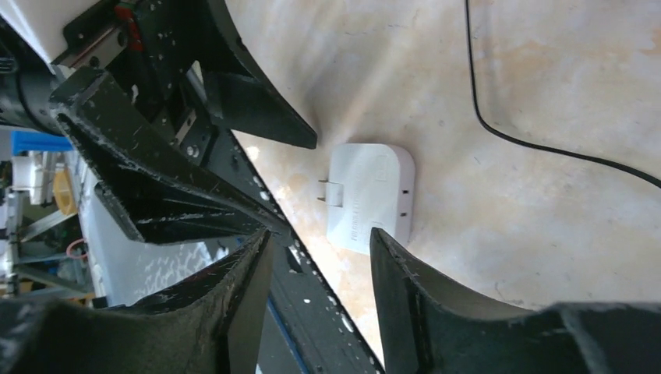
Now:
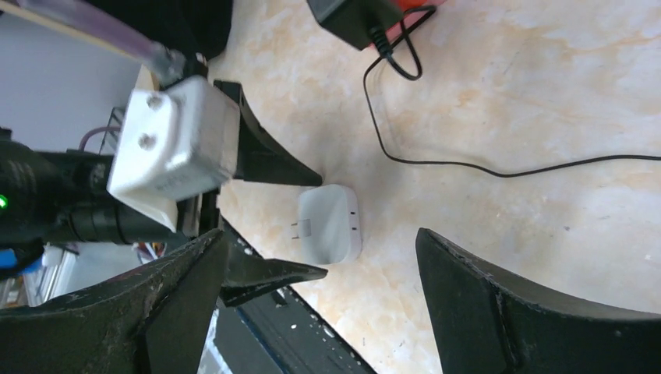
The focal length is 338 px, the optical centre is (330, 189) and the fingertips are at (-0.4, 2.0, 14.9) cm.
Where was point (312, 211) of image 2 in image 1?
[347, 174]
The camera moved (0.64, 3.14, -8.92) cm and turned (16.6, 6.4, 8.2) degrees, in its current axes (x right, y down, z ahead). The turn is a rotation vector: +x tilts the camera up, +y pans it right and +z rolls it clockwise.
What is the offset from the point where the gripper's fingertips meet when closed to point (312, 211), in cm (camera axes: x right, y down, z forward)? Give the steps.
Match in image 1: (347, 174)
Lens distortion: small
With the camera's turn undone = (347, 174) rotated by (-16.6, -6.4, -8.2) degrees = (314, 274)
Shift in y = 274 - 211 = 63 px
Pixels from centre = 274 - 189 = 85 px
Depth = (focal length * move down - pixels from centre * move ahead) / shift = (338 * 3.14 - 85 * (-8.92)) / 63 = (1061.32 - (-758.2)) / 63 = 1819.52 / 63 = 28.9 cm
Right of the camera = (x - centre x) * depth / focal length = (312 - 330) * 28.9 / 338 = -1.5 cm
Down from the camera = (y - centre y) * depth / focal length = (211 - 189) * 28.9 / 338 = 1.9 cm
From the fingertips = (right, down, depth) - fingertips = (-1.5, 1.9, 28.9) - (-0.4, 2.0, 14.9) = (-1.1, -0.1, 14.0) cm
Between the fingers? no
